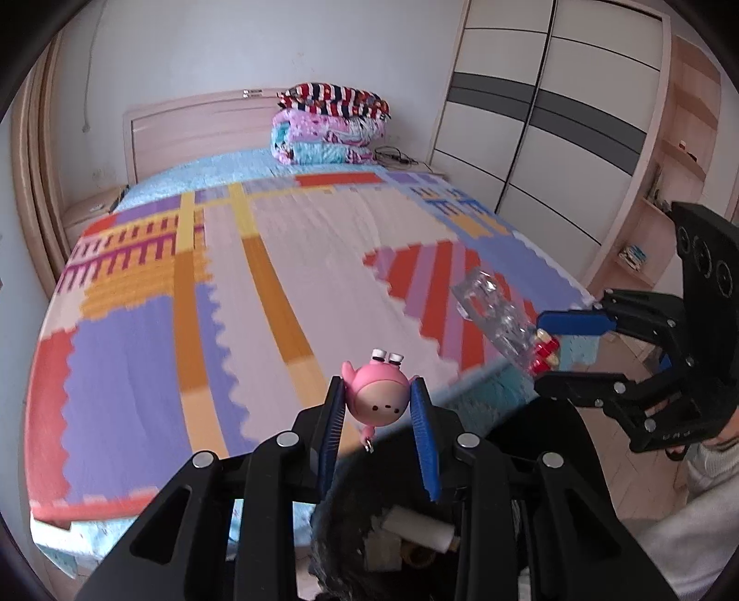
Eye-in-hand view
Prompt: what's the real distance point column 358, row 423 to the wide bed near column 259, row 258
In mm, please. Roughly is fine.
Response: 212

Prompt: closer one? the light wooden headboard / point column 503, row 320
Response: point column 503, row 320

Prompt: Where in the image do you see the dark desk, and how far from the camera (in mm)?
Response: Not in this picture

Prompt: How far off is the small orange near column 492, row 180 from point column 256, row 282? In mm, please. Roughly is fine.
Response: Small orange not visible

